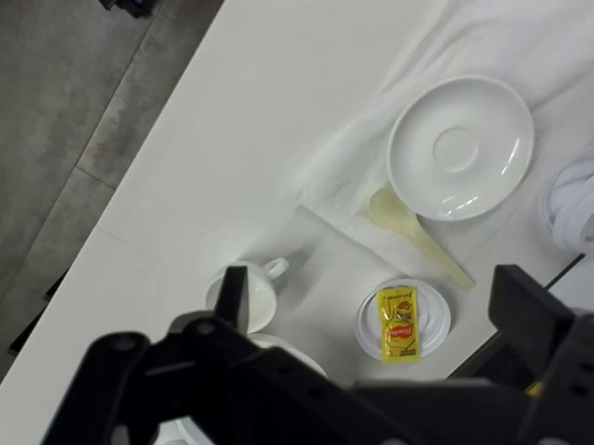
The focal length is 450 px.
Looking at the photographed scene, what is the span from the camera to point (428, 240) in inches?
16.22

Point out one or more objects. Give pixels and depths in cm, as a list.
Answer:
- pale spoon (413, 235): 41.0 cm
- cup (260, 299): 41.3 cm
- yellow packet (399, 324): 44.1 cm

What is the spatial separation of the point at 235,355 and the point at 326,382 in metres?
0.023

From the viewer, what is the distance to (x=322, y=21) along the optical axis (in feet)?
1.157

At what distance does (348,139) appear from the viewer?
0.381 meters

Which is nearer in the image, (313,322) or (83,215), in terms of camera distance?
(313,322)

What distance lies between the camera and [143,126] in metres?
1.267

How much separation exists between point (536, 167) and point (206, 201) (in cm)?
29.0

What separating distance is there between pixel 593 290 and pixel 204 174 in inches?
15.10

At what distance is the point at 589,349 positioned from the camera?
10.1cm

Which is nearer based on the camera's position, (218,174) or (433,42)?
(433,42)

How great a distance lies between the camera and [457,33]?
1.174ft

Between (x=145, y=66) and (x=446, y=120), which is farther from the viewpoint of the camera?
(x=145, y=66)

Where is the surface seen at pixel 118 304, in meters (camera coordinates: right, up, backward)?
(-0.176, -0.081, -0.443)

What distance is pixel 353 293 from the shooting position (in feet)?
1.451

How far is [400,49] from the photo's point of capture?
361mm

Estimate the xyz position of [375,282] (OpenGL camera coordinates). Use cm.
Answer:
(7.6, -5.8, -43.8)

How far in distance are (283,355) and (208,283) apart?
0.349 metres
